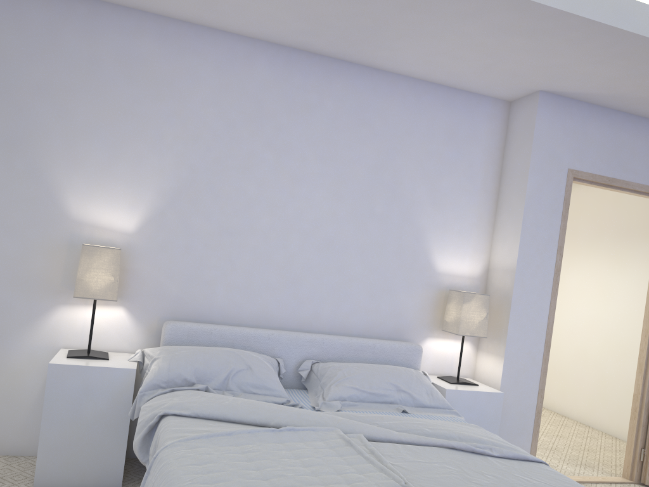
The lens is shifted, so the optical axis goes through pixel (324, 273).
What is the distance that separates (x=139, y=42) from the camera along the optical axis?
3109 mm

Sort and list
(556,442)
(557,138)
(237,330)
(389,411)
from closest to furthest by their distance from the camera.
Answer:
(389,411)
(237,330)
(557,138)
(556,442)

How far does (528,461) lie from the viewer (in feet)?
7.89

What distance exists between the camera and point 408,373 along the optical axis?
323 cm

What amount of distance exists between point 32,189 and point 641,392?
161 inches

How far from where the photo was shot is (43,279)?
9.93 feet

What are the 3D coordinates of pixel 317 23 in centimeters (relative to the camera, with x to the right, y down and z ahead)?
(-4, -133, 299)

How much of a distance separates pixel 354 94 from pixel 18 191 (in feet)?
6.57

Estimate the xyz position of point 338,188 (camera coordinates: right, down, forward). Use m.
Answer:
(0.08, -0.53, 3.49)

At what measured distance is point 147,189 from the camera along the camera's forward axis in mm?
3159

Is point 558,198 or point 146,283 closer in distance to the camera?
point 146,283

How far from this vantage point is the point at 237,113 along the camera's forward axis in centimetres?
329

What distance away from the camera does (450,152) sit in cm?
371

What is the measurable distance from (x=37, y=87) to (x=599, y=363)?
5.26 meters

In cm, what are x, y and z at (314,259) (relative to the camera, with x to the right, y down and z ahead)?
(-6, -9, 347)

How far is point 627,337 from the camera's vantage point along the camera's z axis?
5.23 metres

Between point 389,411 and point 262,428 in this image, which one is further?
point 389,411

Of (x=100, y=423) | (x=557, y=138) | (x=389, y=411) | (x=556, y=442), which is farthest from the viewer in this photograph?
(x=556, y=442)

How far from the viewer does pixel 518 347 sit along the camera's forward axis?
11.8 ft

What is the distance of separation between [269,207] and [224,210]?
0.27 meters

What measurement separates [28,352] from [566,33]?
3.21 meters

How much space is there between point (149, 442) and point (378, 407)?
3.96 ft

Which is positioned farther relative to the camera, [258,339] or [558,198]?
[558,198]
